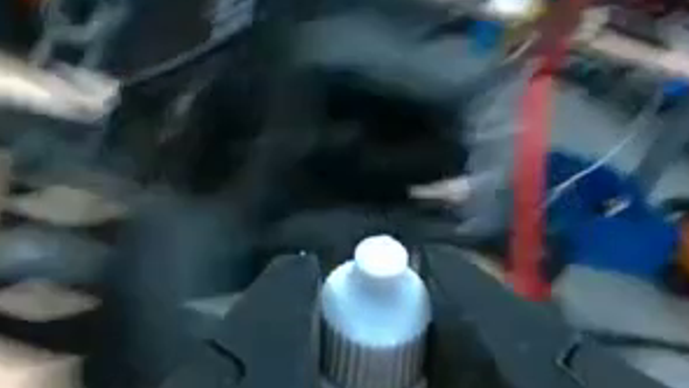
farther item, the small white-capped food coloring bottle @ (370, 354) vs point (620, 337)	point (620, 337)
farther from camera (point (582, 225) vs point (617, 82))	point (617, 82)
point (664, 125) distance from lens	10 feet
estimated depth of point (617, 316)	8 feet
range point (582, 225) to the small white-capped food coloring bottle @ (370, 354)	9 feet
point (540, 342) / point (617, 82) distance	13 feet
